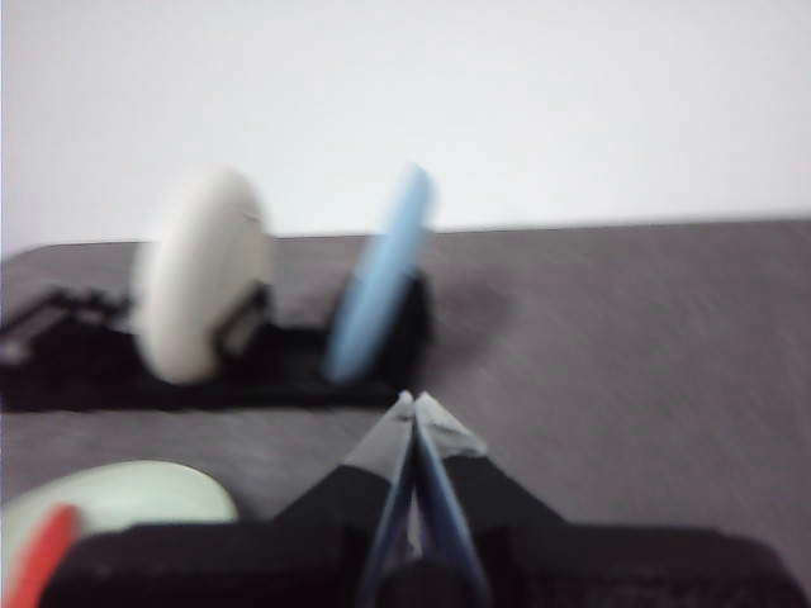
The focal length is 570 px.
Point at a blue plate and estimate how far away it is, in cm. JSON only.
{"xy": [375, 291], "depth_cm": 40.4}
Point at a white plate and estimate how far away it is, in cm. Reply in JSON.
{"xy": [122, 494], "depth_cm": 41.8}
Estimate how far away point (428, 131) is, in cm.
75.3
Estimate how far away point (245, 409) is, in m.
0.507
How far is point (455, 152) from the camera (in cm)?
76.1
